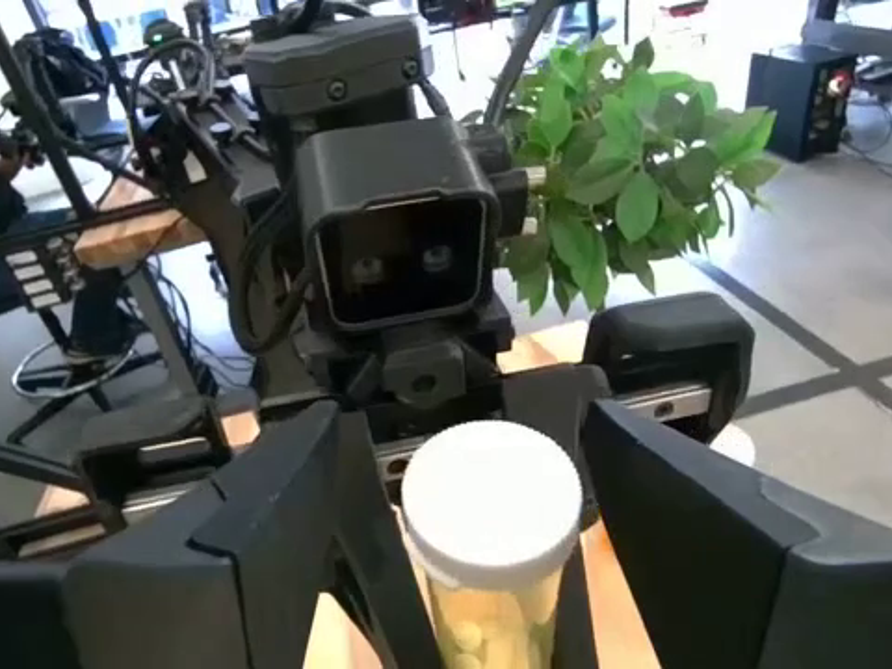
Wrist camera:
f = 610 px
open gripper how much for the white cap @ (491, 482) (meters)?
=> Roughly 0.025 m.
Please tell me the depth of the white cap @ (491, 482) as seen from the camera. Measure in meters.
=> Approximately 0.088 m.
